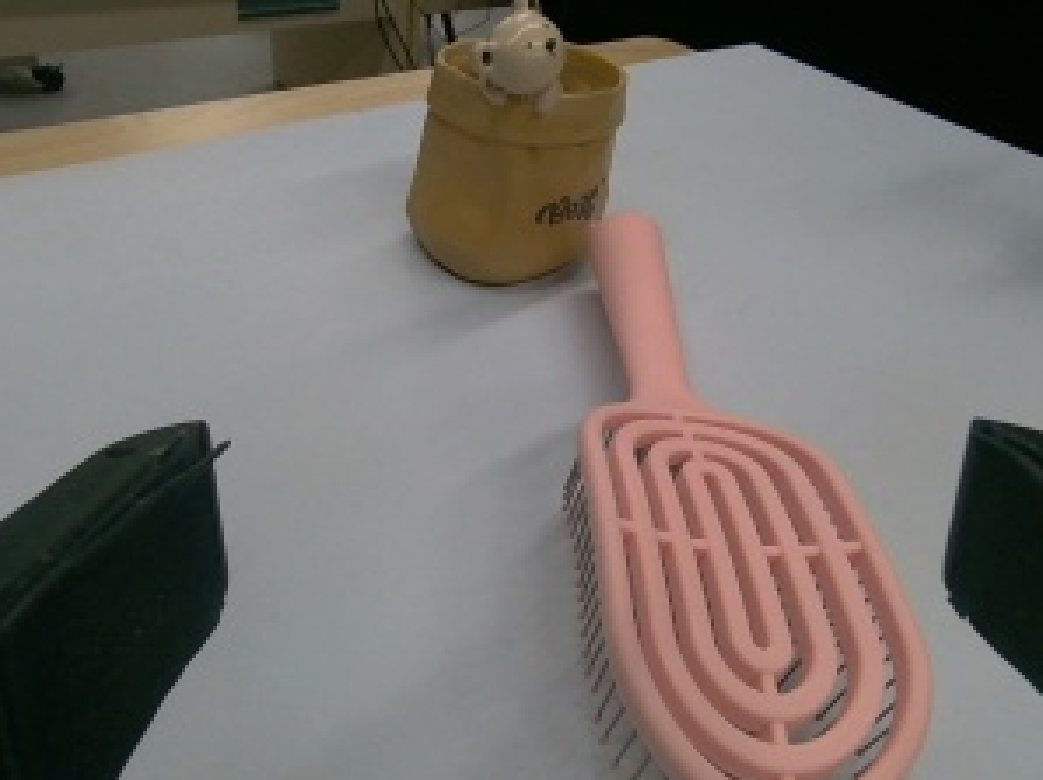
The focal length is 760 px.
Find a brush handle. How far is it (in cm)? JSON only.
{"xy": [624, 246], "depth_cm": 28.4}
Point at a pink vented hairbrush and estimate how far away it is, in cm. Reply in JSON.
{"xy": [757, 669], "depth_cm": 15.8}
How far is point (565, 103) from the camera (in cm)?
27.1
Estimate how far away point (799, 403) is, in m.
0.280
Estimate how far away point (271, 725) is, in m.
0.167
